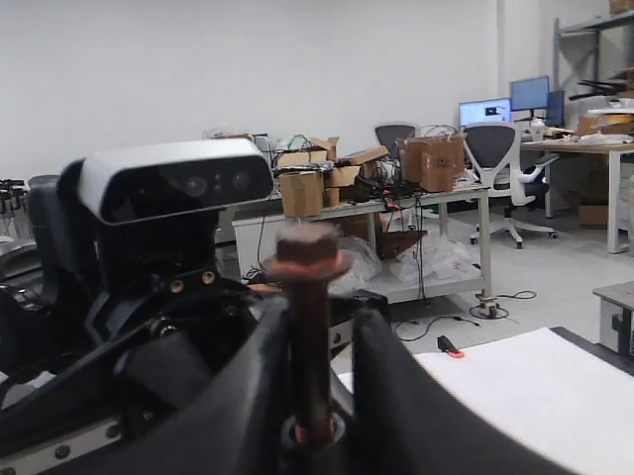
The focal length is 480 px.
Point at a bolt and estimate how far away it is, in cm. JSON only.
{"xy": [62, 450], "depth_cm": 14.6}
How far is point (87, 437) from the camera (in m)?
0.150
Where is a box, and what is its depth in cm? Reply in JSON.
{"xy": [302, 188], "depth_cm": 225.9}
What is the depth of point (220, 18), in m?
3.454
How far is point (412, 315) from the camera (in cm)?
260.9
